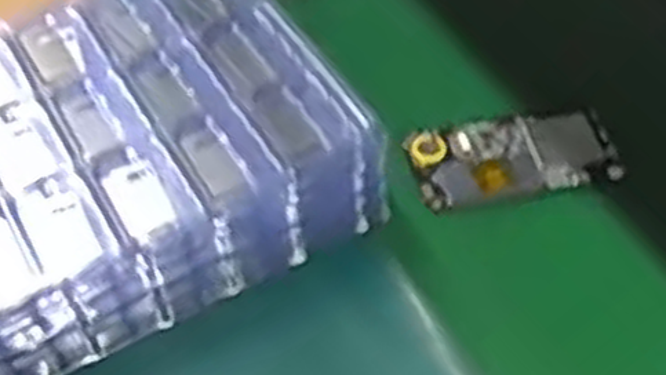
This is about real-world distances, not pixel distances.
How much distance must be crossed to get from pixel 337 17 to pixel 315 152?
0.842ft

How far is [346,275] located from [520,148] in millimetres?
148

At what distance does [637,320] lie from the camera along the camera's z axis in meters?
0.610

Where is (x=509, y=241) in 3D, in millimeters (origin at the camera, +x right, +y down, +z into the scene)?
(105, 33, 615)

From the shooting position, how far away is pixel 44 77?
1.912 ft

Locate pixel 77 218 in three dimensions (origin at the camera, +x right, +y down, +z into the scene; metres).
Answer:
(-0.132, 0.016, 0.523)

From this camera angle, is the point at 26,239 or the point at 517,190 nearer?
the point at 26,239

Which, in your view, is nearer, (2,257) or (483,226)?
(2,257)

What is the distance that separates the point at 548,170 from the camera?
24.54 inches

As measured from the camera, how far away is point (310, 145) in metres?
0.547

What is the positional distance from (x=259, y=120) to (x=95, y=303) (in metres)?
0.135

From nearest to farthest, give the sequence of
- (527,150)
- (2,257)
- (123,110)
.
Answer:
(2,257), (123,110), (527,150)

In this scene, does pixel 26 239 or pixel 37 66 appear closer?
pixel 26 239

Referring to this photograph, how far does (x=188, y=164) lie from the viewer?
552mm

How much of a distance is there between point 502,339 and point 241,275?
0.542 ft

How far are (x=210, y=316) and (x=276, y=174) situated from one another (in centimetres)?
9.9

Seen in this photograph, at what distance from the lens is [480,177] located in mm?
623

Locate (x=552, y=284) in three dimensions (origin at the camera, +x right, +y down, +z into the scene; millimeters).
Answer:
(130, 58, 612)

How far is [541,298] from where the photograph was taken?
611mm

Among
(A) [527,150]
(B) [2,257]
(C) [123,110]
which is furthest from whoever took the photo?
(A) [527,150]

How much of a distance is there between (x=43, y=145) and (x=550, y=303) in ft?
1.009

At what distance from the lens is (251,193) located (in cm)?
53.2

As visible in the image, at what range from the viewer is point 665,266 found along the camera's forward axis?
61.1 centimetres
